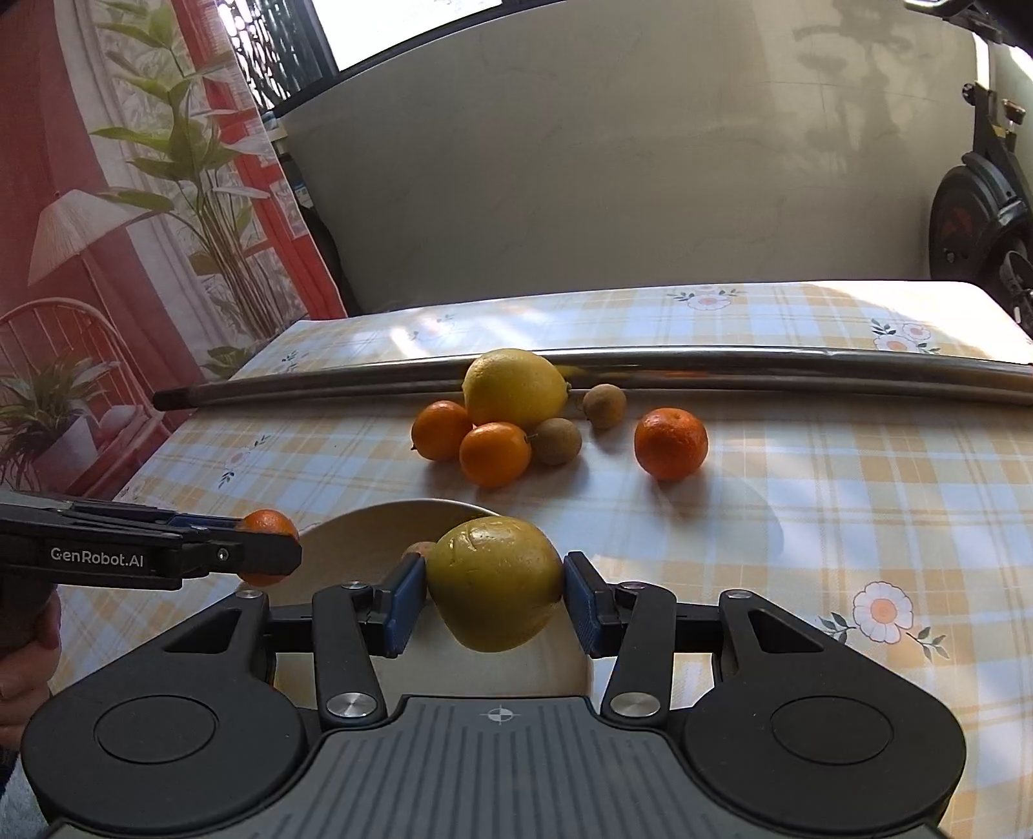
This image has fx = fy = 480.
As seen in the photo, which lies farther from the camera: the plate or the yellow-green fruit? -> the plate
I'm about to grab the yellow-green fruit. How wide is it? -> 1.4 inches
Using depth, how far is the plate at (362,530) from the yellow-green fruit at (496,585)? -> 5.8 inches
